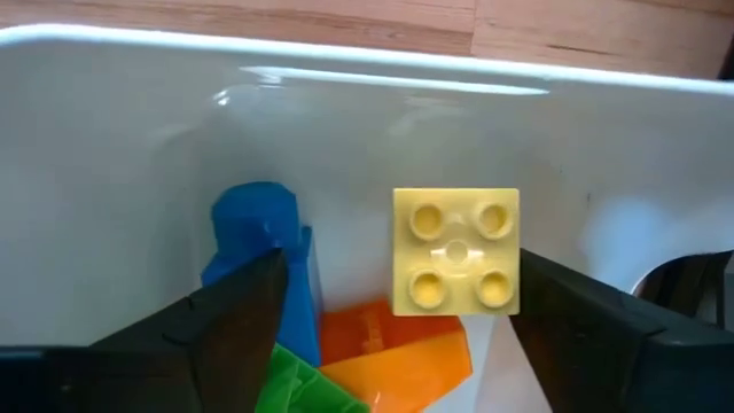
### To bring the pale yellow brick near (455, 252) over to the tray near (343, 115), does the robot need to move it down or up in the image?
Up

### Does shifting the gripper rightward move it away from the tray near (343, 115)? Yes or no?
Yes

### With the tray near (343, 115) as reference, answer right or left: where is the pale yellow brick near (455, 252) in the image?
Right

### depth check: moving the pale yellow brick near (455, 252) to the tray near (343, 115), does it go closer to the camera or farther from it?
Farther

